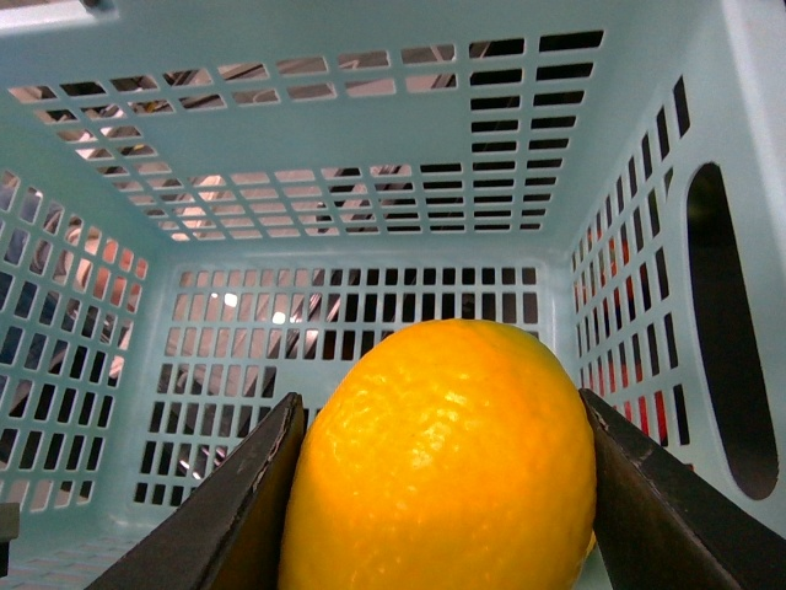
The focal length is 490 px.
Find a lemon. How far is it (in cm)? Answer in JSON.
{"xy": [448, 456], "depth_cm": 7.3}
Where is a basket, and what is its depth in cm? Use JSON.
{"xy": [370, 148], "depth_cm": 27.3}
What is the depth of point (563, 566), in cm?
7.5
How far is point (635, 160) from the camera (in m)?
0.227
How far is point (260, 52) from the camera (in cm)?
22.0
